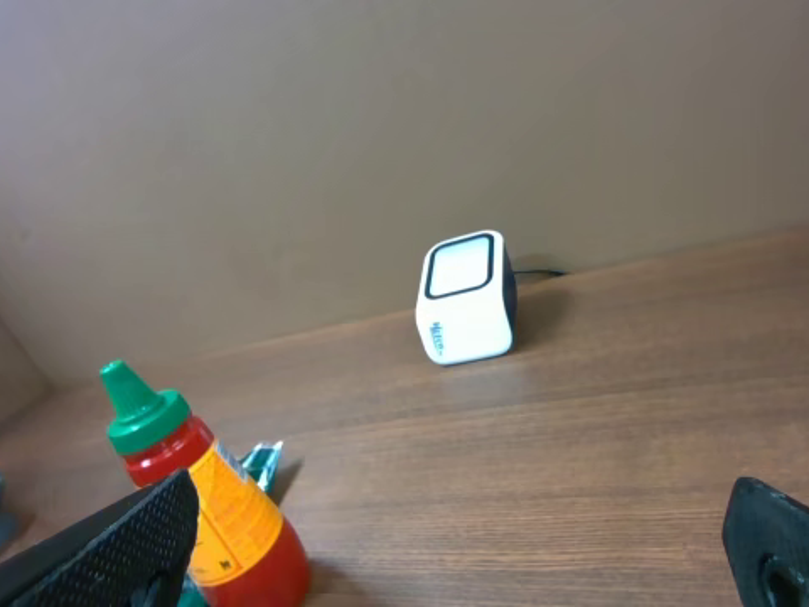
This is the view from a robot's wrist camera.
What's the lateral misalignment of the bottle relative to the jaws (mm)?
Left 122 mm
